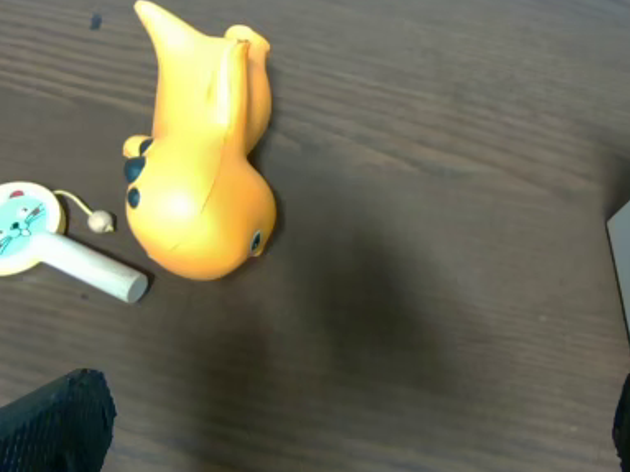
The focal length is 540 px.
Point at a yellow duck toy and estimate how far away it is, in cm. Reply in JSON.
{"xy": [199, 201], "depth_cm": 22.5}
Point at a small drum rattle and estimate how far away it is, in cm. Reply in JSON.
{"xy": [10, 224], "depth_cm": 26.3}
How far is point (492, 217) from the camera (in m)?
0.32
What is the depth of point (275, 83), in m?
0.35
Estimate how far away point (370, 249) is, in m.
0.29
